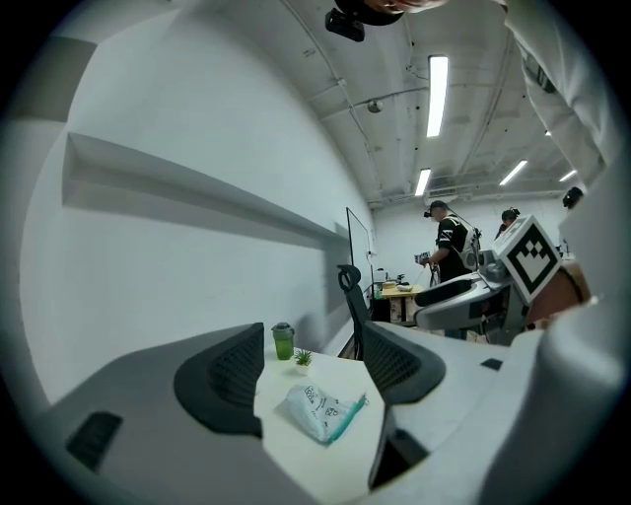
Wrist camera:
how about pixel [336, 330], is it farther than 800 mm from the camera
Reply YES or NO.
YES.
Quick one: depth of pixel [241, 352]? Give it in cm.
6.3 cm.
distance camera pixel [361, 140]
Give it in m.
2.029 m.
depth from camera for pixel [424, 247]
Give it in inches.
157.2 in.
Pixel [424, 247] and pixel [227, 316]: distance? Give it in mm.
5133 mm.
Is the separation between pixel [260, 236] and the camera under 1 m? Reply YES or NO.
YES.
